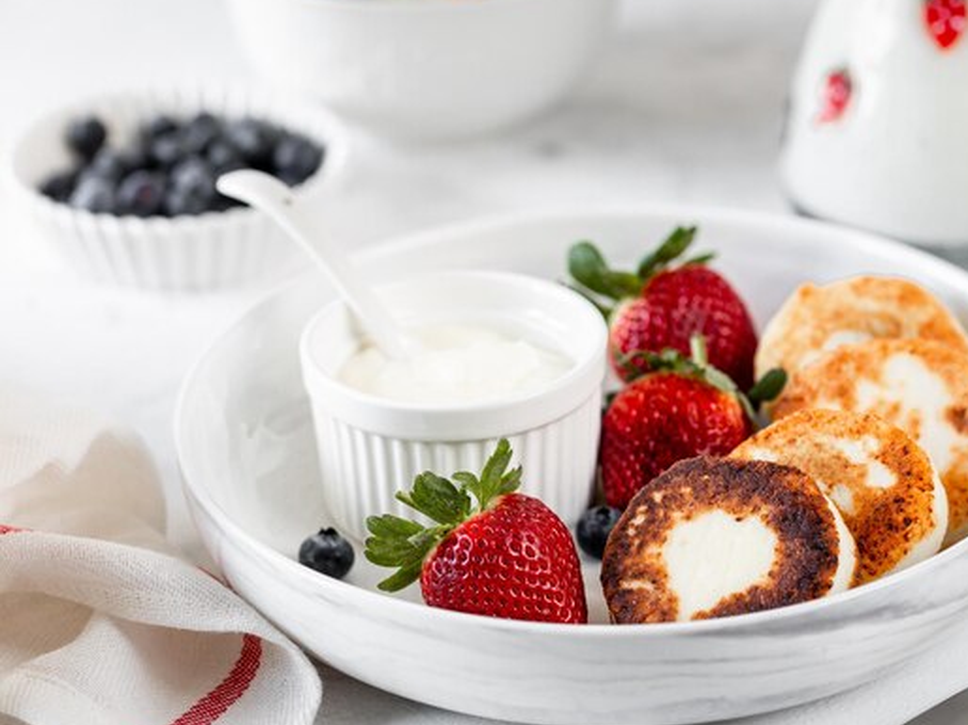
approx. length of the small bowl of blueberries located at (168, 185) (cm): 10.3
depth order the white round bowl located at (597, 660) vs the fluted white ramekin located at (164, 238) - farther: fluted white ramekin
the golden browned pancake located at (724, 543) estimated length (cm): 5.7
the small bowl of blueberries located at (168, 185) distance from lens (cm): 93.1
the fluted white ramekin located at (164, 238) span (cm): 9.8
